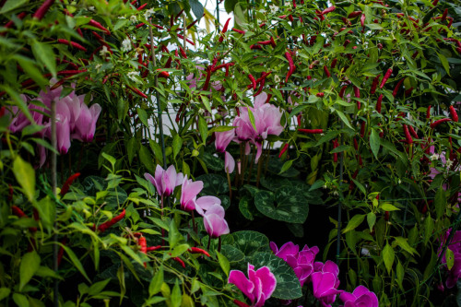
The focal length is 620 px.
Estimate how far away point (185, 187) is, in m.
0.931
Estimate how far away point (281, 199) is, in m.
1.195
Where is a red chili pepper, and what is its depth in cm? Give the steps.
Position in the image: (72, 44)
Endpoints: (57, 40), (86, 49)
Size in the image = √((86 − 57)² + (49 − 40)²) = 30 px
Physical size ≈ 4.1 cm
Distance from the camera = focal length × physical size ÷ size in the image = 620 × 4.1 ÷ 30 = 84.7 cm
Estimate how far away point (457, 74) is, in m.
1.255
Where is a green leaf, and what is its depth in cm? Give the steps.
Position in the image: (284, 205)
Endpoints: (254, 198), (308, 209)
Size in the image = √((308 − 254)² + (209 − 198)²) = 55 px
Physical size ≈ 10.4 cm
Distance from the camera = focal length × physical size ÷ size in the image = 620 × 10.4 ÷ 55 = 117.2 cm
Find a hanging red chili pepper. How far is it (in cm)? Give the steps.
Position in the image: (111, 222)
Endpoints: (98, 230), (125, 212)
Size in the image = √((125 − 98)² + (230 − 212)²) = 32 px
Physical size ≈ 4.1 cm
Distance from the camera = focal length × physical size ÷ size in the image = 620 × 4.1 ÷ 32 = 79.4 cm
